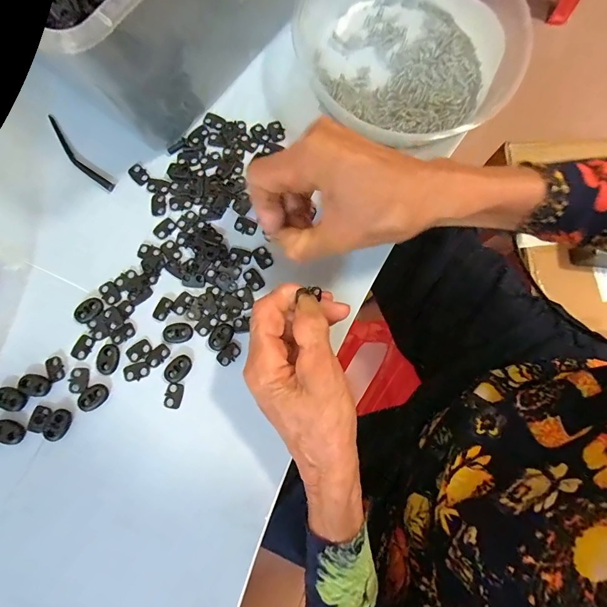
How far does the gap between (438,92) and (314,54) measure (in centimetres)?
11.3

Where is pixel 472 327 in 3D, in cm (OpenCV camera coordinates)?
(21.5, 3.1, 47.9)

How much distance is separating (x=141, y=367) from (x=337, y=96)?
0.900 ft

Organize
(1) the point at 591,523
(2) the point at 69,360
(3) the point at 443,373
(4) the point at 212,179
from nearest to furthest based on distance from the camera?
(1) the point at 591,523
(2) the point at 69,360
(4) the point at 212,179
(3) the point at 443,373

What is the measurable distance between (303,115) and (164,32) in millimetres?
136

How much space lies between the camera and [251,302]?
0.297 metres

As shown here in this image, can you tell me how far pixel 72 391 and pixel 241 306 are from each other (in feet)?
0.449

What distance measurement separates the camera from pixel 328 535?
0.234 metres

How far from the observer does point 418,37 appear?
338 mm

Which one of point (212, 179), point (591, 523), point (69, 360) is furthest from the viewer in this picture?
point (212, 179)

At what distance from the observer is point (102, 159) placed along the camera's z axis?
1.020ft

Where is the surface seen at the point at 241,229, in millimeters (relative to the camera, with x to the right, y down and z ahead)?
(-51, -60, 306)

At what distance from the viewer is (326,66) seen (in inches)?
12.96

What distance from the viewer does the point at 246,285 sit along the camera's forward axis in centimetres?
29.8

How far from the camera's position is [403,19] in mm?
343

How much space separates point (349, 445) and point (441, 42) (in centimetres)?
35.0

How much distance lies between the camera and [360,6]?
34.4cm

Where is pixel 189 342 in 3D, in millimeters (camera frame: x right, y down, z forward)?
(-87, 30, 288)

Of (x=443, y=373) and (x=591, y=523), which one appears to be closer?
(x=591, y=523)

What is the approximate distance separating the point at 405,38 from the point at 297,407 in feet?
1.104

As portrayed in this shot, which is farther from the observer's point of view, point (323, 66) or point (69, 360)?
point (323, 66)

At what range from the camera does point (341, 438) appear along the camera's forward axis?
225 millimetres

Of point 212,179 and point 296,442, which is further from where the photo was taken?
point 212,179
